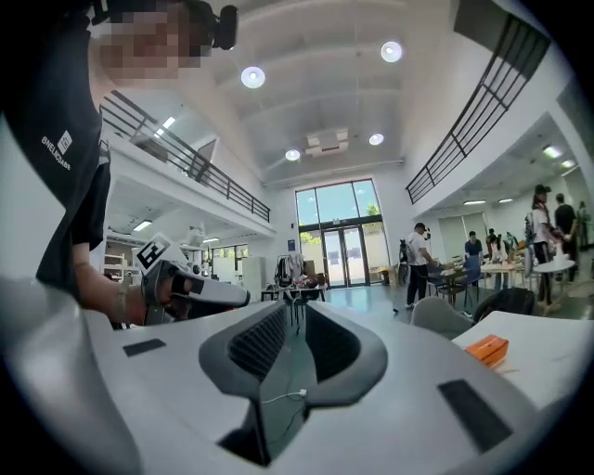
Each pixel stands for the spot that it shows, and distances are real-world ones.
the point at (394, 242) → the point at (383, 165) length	333 centimetres
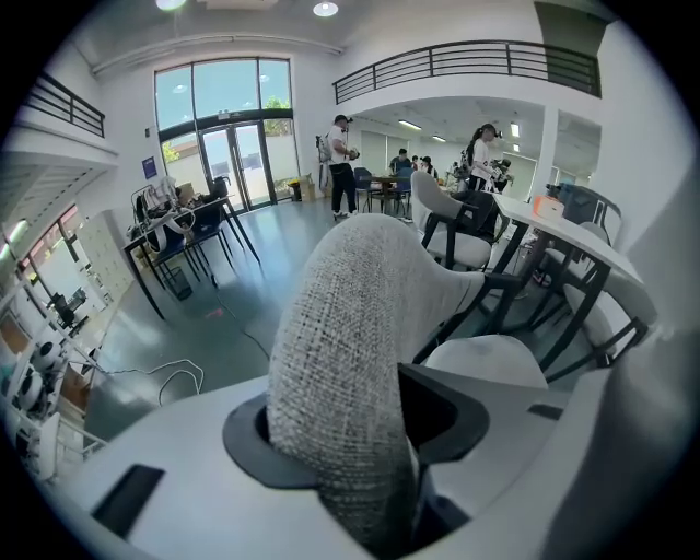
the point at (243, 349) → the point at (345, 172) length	261 centimetres
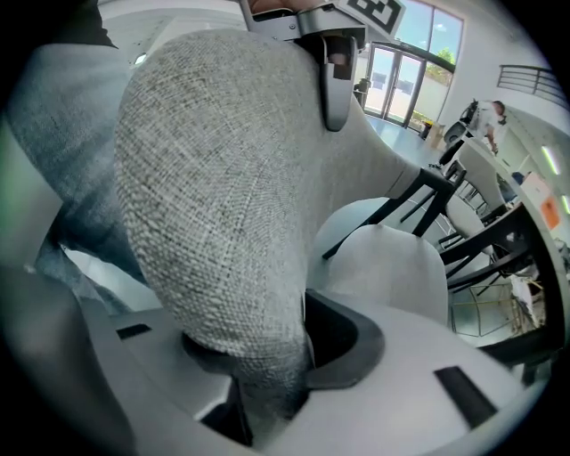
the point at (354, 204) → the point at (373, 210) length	17 centimetres
